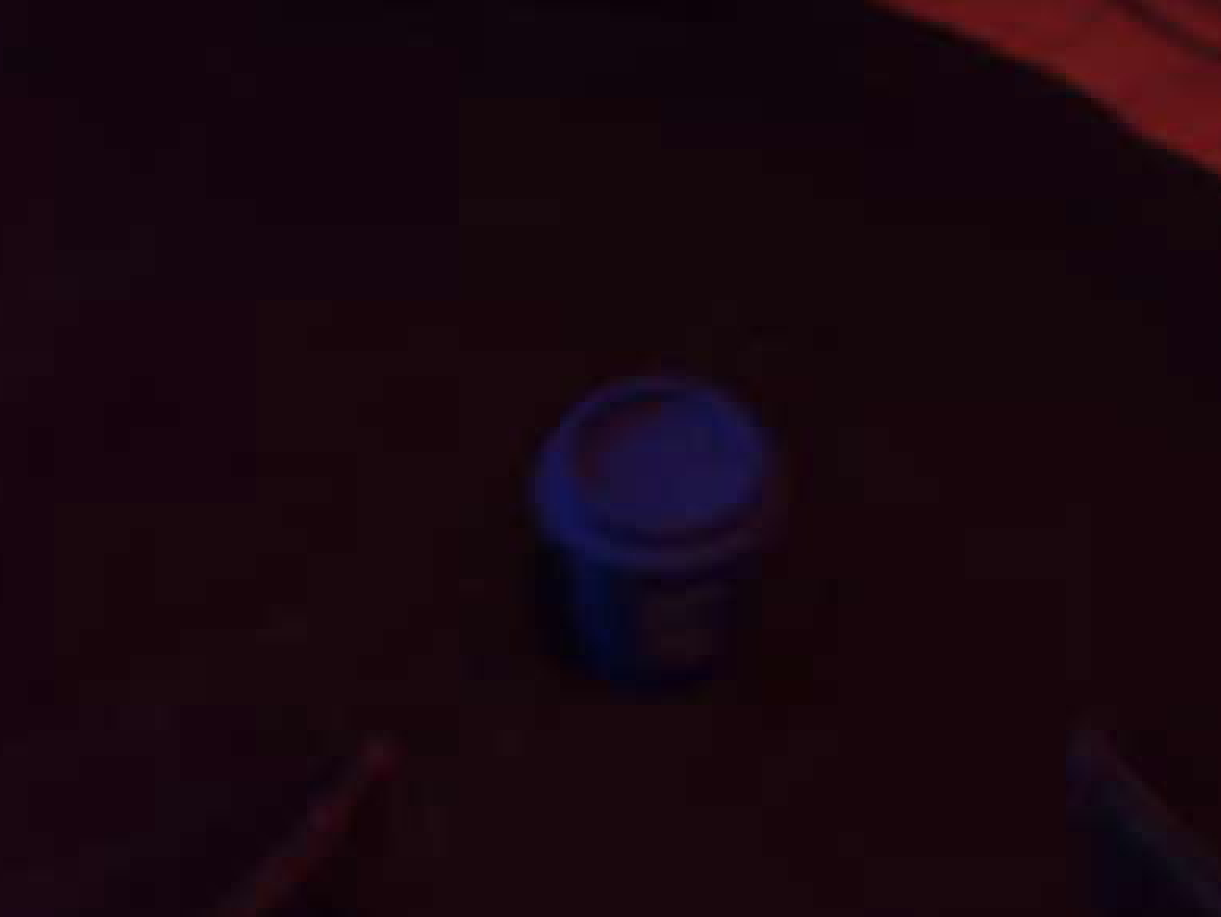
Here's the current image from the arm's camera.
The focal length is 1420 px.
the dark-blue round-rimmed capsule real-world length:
4.8 cm
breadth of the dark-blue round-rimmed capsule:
3.2 cm
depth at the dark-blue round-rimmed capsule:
20.0 cm
